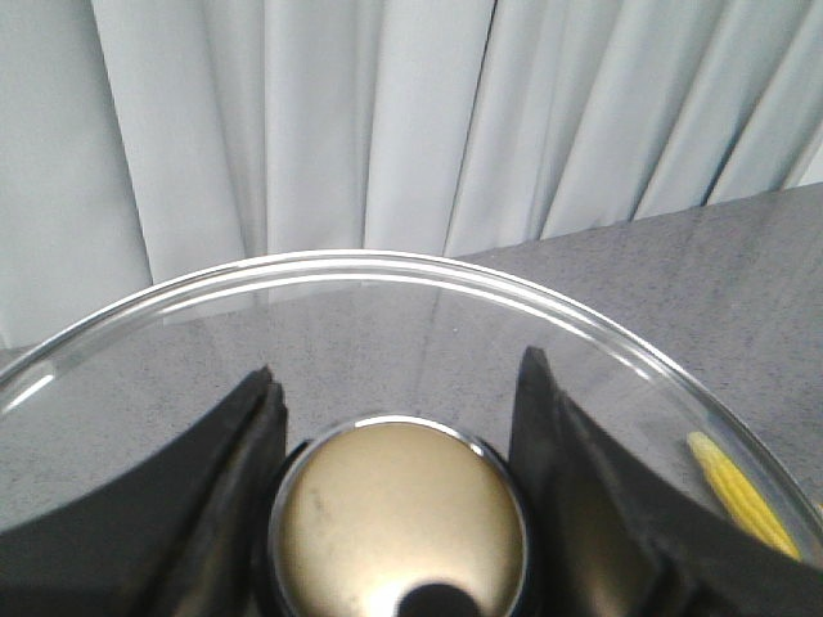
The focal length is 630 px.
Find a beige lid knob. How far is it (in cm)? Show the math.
Position in the image: (395, 508)
Edges: (271, 516), (522, 516)
Size in pixels = 522 − 271 = 251 px
Physical size ≈ 3.8 cm
Distance = focal length × physical size / size in pixels = 630 × 3.8 / 251 = 9.5 cm
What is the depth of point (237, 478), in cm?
8.7
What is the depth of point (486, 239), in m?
0.680
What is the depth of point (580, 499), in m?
0.088
